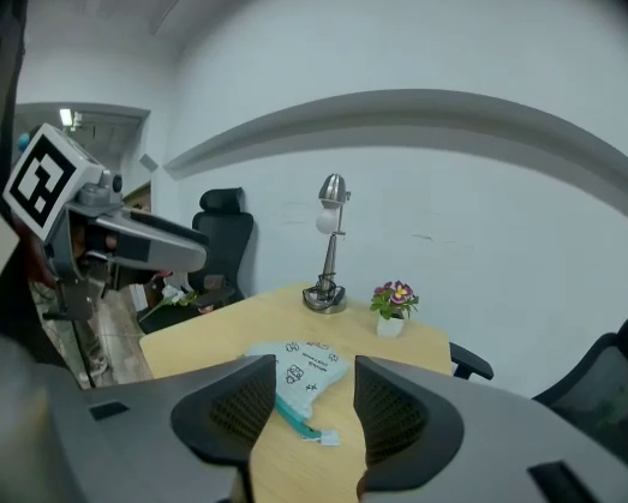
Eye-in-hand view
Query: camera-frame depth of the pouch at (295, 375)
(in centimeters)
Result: 24.4 cm.
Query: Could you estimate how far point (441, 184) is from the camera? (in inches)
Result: 23.3 in.
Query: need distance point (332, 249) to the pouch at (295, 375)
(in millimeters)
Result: 385 mm.
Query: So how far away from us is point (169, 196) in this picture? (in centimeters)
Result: 167.5 cm.
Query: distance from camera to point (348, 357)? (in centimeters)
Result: 36.3 cm.
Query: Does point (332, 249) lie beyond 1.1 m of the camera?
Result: No.
